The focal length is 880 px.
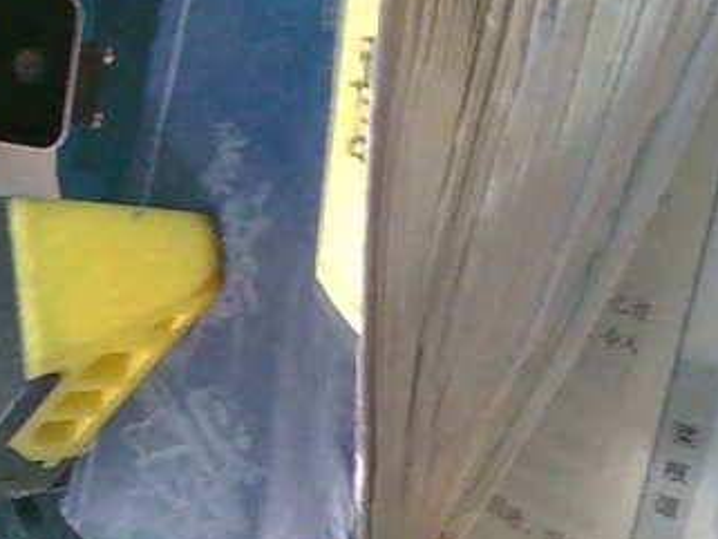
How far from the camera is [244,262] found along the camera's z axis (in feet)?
0.526

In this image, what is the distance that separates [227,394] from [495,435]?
8.7cm

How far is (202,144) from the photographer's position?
0.166m

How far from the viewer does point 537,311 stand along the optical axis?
0.089 meters

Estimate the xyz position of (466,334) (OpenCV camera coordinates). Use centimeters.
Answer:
(1.1, 0.6, 8.7)

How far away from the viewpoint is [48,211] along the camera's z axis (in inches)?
6.22

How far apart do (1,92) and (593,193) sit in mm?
177

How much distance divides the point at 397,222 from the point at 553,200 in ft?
0.055

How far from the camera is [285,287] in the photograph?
0.511 feet

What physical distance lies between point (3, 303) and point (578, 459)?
0.107 metres

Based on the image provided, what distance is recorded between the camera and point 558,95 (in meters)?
0.083

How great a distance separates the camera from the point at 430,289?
0.277ft

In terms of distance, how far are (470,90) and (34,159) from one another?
17.2 cm

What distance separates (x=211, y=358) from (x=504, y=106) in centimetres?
10.0

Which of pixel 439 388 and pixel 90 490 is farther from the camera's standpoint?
pixel 90 490

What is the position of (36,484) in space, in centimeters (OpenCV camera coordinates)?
(-6.7, 4.5, 18.4)

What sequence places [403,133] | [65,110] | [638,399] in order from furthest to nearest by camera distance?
[65,110]
[638,399]
[403,133]

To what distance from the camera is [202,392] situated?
170 millimetres

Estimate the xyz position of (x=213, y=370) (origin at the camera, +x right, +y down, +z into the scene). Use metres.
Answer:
(-0.028, 0.019, 0.168)

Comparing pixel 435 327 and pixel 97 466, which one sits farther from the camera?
pixel 97 466

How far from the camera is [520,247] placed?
0.285 feet

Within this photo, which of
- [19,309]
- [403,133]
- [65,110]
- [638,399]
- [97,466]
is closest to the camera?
[403,133]

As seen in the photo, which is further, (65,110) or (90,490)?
(65,110)
